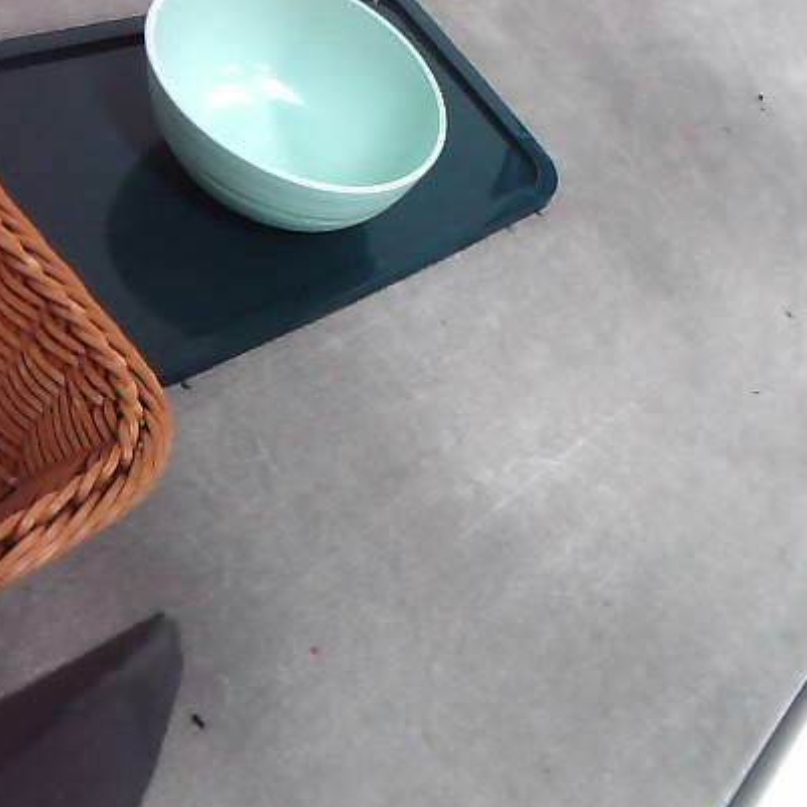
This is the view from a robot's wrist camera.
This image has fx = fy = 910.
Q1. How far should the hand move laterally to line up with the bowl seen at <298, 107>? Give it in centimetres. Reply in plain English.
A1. The horizontal offset in the image from the tool tip to the bowl seen at <298, 107> is 10.4 cm to the left.

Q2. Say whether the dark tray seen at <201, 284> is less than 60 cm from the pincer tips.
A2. yes

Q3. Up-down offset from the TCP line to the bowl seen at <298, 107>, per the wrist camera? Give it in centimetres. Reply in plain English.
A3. The up/down offset of the bowl seen at <298, 107> from the tool axis, in the gripper's own frame, is 5.6 cm up.

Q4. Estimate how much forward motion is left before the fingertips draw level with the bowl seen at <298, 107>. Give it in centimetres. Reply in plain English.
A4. In the gripper's forward direction, the gap from the tips to the bowl seen at <298, 107> measures 34.9 cm.

